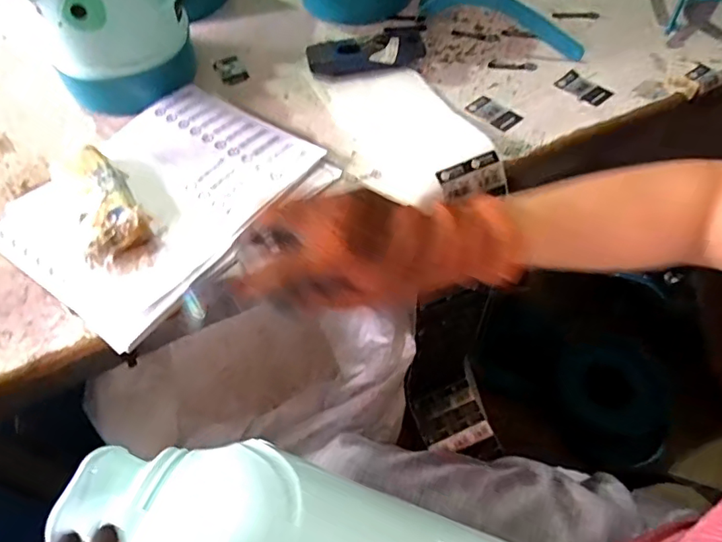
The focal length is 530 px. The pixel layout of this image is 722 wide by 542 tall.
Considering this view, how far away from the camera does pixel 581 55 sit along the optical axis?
1.993ft

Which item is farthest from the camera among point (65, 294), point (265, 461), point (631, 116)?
point (631, 116)

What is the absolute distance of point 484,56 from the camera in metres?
0.62

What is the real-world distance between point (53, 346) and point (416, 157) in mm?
366

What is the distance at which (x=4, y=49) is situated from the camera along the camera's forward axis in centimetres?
64.9

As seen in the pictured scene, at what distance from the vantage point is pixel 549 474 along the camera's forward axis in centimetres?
46.4

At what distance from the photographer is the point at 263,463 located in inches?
12.84

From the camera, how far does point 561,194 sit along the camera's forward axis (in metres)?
0.35

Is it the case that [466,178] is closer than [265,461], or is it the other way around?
[265,461]

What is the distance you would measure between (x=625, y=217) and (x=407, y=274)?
0.15 metres

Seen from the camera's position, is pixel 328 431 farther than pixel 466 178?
Yes

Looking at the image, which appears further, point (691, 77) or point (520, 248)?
point (691, 77)

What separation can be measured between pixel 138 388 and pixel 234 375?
0.454ft

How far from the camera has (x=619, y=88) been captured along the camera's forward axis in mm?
584

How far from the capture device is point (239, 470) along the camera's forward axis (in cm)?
32.3

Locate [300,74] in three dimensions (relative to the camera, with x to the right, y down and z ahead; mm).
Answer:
(-72, -233, 612)

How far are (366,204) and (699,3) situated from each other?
22.17 inches

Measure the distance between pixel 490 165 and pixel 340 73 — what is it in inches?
8.58

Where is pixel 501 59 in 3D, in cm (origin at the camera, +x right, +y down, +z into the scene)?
(16.2, -24.7, 62.1)

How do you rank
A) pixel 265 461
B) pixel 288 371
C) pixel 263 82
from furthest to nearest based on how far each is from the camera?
pixel 288 371 > pixel 263 82 > pixel 265 461

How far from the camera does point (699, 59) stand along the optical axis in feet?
1.99

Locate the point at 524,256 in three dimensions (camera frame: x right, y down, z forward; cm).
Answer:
(10.4, -0.9, 34.9)

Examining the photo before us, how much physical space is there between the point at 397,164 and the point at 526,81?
0.645ft
